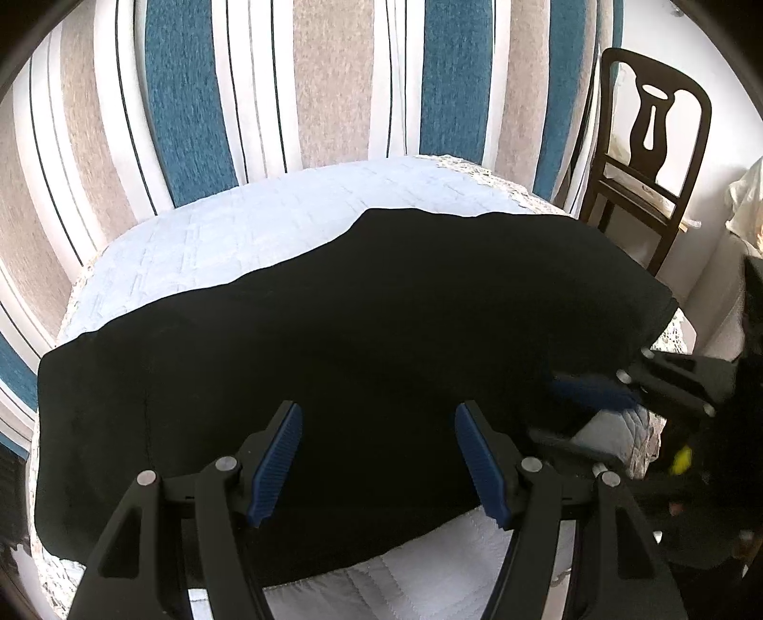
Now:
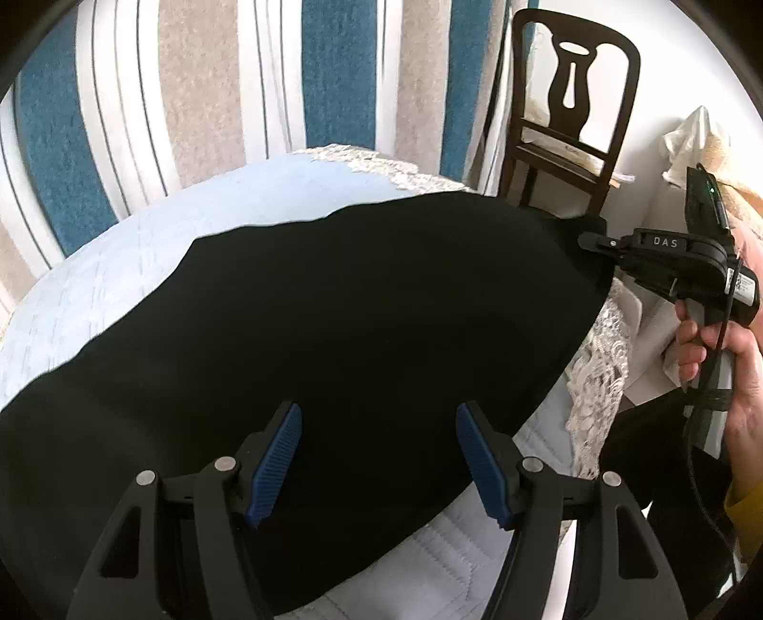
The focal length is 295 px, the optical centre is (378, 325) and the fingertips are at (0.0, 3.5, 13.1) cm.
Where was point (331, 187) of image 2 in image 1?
[465, 193]
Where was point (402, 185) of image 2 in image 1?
[522, 203]
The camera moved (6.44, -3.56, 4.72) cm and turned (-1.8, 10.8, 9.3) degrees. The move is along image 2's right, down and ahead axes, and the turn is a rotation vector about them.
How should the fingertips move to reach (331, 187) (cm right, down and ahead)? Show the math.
Match in image 1: (465, 193)
Lens distortion: too large to triangulate
Depth by eye ≈ 27.3 cm
Right of the camera ≈ -4.7 cm
Down from the camera ≈ -13.9 cm
Offset = (right, down, depth) − fingertips = (-4.7, -13.9, 27.3) − (0.0, 3.5, 13.1) = (-4.7, -17.4, 14.2) cm
Between the fingers? no
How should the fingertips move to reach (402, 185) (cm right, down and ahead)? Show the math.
Match in image 1: (522, 203)
Lens distortion: too large to triangulate
Depth by eye ≈ 28.1 cm
Right of the camera ≈ 2.5 cm
Down from the camera ≈ -14.5 cm
Offset = (right, down, depth) − fingertips = (2.5, -14.5, 28.1) − (0.0, 3.5, 13.1) = (2.5, -18.0, 15.0) cm
Between the fingers? no
